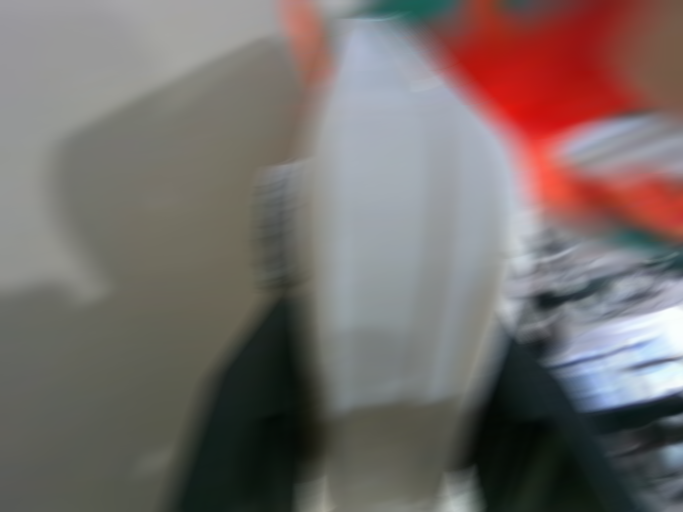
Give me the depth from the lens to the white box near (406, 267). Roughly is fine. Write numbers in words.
Five centimetres.

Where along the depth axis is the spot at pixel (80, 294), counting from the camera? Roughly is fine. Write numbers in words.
Nine centimetres.

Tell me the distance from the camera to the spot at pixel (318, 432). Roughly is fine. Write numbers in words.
Seven centimetres.

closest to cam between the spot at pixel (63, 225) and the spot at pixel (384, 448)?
The spot at pixel (384, 448).

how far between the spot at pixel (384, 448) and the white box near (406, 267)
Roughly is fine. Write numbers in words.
Three centimetres.

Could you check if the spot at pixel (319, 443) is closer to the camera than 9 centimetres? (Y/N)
Y.

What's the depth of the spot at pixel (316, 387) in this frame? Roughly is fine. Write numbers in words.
Six centimetres.

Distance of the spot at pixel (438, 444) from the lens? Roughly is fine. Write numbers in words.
Seven centimetres.

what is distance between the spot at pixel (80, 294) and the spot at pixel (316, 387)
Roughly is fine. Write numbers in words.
Six centimetres.

